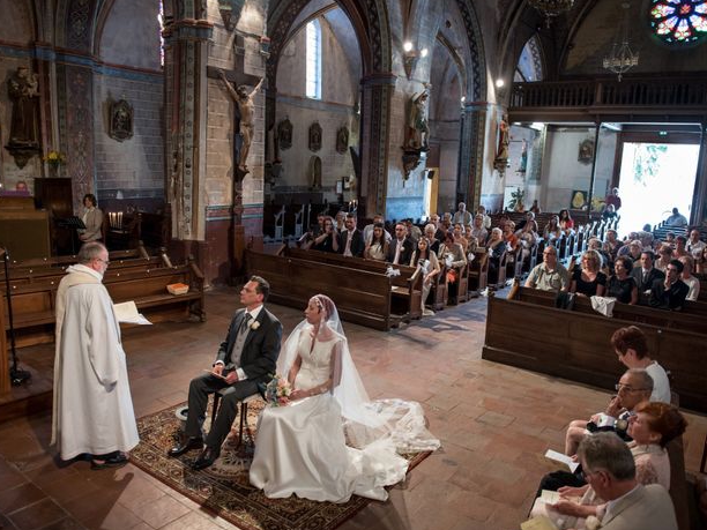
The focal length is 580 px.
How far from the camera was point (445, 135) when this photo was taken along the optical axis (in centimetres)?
2539

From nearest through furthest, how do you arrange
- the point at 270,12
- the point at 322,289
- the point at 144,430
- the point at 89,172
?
the point at 144,430, the point at 322,289, the point at 89,172, the point at 270,12

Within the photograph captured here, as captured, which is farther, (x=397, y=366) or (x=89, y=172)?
(x=89, y=172)

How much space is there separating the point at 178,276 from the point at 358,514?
572cm

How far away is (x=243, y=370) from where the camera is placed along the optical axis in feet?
16.0

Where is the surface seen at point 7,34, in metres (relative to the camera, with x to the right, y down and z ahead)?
(-8.02, -5.36, 13.48)

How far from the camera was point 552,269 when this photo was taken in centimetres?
815

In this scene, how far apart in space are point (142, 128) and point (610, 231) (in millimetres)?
13449

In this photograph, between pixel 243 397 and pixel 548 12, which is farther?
pixel 548 12

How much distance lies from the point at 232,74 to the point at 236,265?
3.53 metres

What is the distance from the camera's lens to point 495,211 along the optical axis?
67.8ft

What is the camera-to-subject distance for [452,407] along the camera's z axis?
624cm

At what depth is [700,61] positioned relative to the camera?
66.8 ft

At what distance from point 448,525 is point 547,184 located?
23.6 metres

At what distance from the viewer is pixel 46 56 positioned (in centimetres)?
1385

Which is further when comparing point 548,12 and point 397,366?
point 548,12

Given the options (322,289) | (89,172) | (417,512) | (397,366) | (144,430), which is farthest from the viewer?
(89,172)

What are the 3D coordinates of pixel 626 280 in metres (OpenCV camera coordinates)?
(3.52, 0.19, 7.45)

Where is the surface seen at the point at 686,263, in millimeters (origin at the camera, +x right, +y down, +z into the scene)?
(4888, -16, 8465)

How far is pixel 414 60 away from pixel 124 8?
8509 mm

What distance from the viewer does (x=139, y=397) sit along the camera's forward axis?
240 inches

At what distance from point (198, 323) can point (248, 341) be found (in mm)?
4113

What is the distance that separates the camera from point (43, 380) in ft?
19.2
